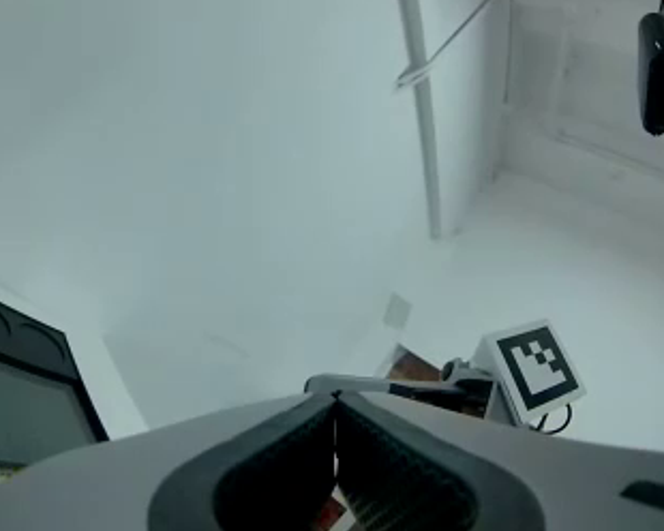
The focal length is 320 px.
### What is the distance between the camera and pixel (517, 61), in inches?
64.0 inches

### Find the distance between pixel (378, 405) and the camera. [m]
0.101 metres

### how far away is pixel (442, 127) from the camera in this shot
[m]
1.376 metres

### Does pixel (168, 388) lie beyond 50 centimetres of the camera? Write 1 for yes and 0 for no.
1

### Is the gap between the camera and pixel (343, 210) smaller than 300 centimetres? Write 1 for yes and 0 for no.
1

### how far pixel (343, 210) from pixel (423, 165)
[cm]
60.4 centimetres

